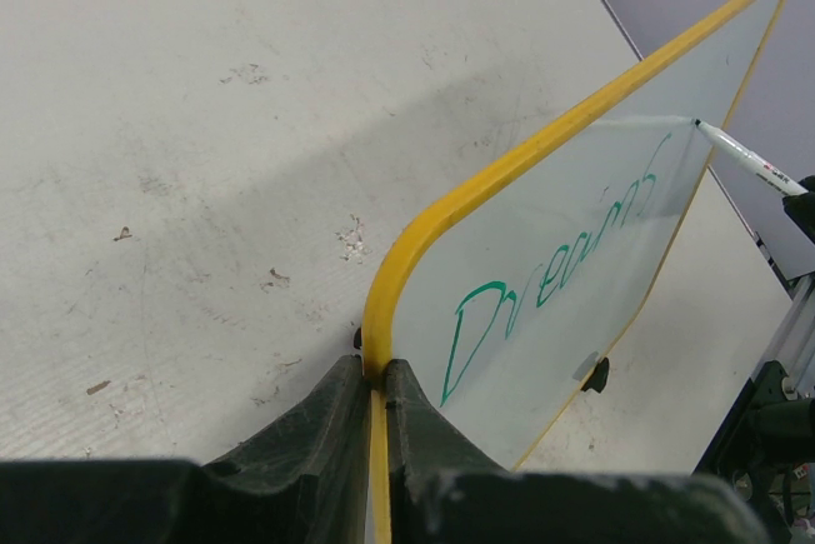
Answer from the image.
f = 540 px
Measuring x from the photo's centre, increasing to the left, is the white marker at column 793, row 188's horizontal error negative or positive? negative
If a printed copy of the photo were rotated by 180 degrees once, where would the white marker at column 793, row 188 be, right or left? left
To set a sponge in the same half of the image as the part of the whiteboard at column 539, row 246, should the robot put it in the right or left half? right
